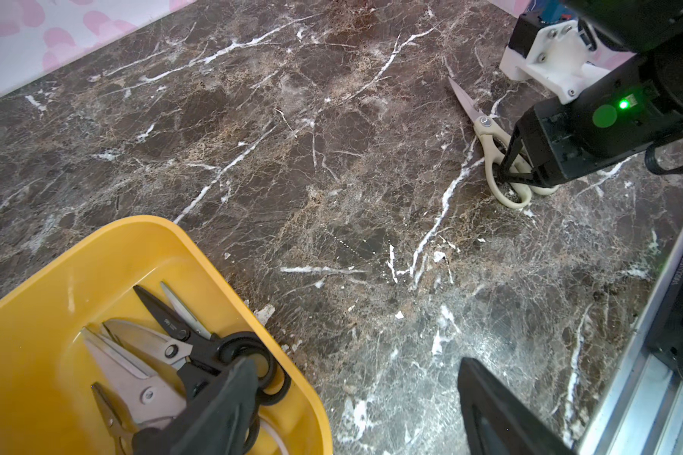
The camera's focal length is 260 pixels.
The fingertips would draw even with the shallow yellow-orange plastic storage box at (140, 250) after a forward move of 13.1cm.
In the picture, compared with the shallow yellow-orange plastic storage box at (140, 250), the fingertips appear lower.
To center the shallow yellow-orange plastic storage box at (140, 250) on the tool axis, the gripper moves 19.2cm to the left and 3.2cm down.
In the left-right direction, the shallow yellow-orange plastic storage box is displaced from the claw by 19.2cm to the left.
